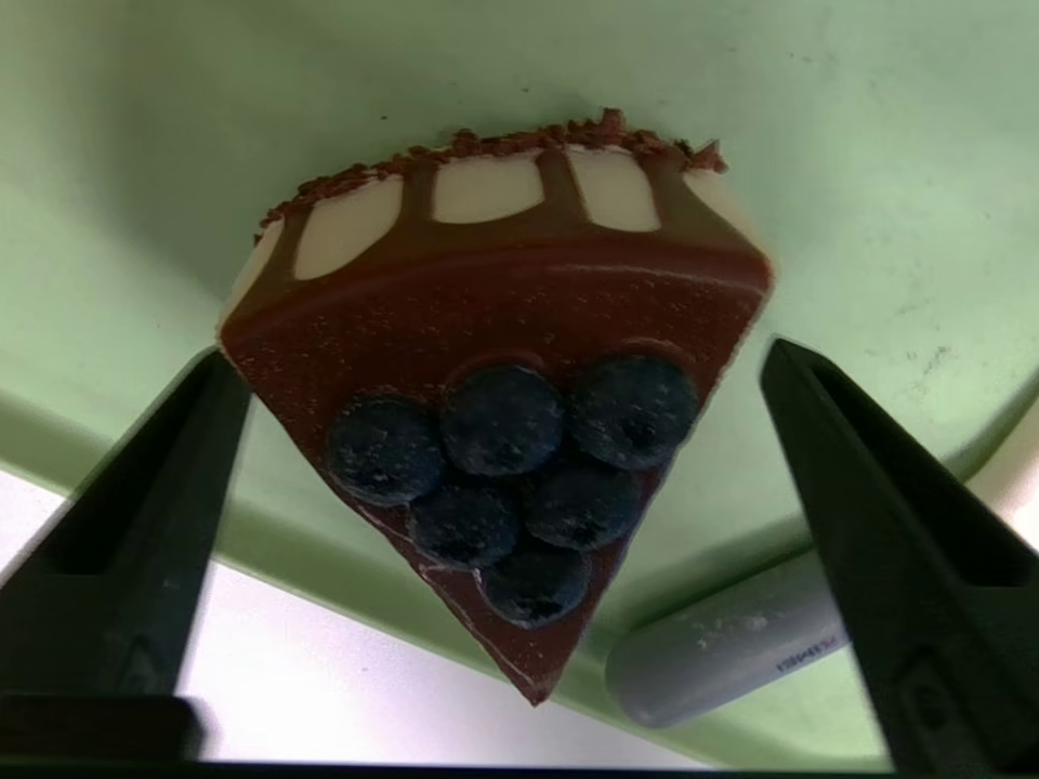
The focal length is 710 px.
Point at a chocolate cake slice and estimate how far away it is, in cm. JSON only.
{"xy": [505, 399], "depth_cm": 8.6}
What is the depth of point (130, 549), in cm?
7.7
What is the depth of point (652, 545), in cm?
16.3
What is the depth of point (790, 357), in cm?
10.9
